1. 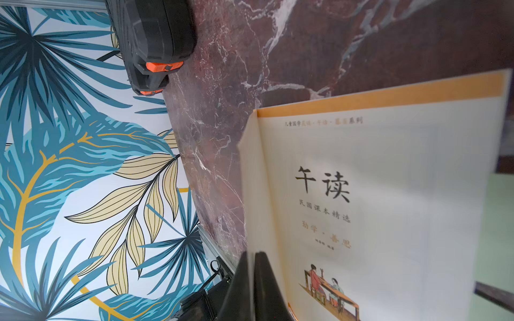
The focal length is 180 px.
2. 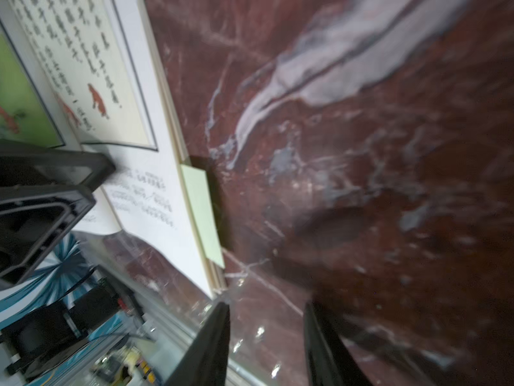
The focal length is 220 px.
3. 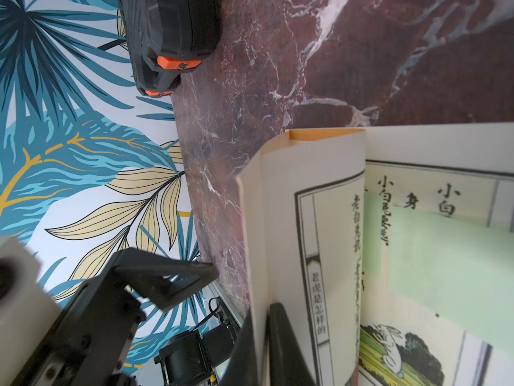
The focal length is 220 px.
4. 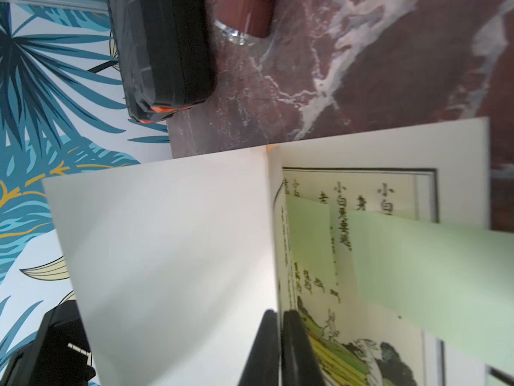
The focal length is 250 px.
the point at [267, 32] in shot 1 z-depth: 15 centimeters
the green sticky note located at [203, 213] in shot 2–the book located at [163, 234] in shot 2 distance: 7 centimeters
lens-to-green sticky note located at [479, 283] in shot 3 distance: 9 centimeters
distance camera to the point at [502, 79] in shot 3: 8 centimeters
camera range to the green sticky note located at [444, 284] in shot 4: 10 centimeters
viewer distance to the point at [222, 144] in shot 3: 34 centimeters
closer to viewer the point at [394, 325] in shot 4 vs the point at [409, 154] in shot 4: the point at [409, 154] in shot 4
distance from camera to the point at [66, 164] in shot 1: 51 centimeters
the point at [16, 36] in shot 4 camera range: 54 centimeters
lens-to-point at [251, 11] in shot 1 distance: 16 centimeters
